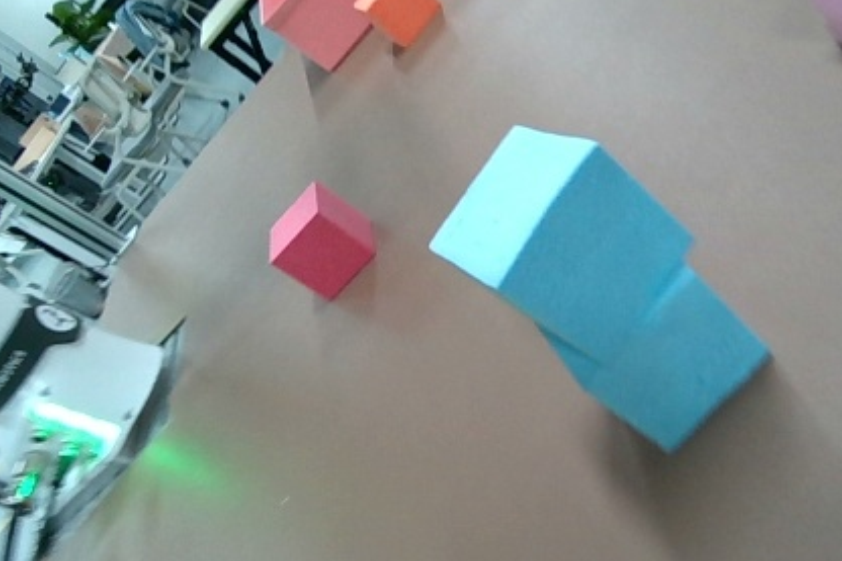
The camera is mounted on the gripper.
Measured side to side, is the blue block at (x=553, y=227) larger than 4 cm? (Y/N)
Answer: Y.
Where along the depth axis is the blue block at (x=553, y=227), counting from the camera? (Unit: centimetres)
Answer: 26.4 cm.
